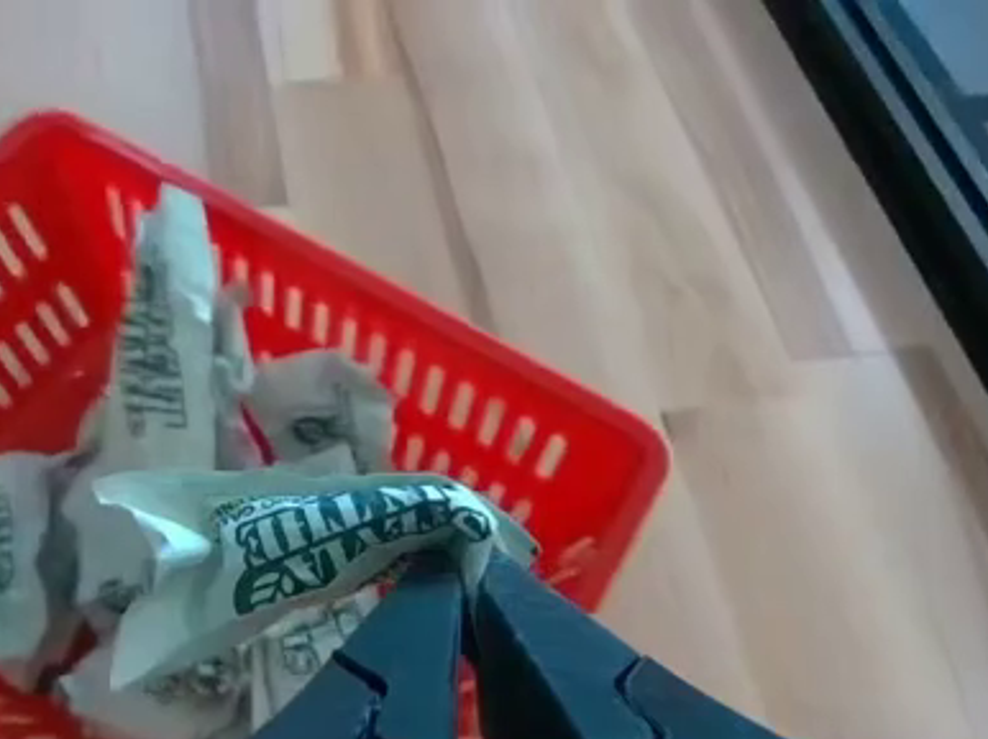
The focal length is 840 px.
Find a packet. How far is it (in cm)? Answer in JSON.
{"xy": [318, 405], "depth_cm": 18.0}
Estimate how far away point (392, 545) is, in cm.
10.0
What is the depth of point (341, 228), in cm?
24.3
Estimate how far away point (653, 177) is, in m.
0.260
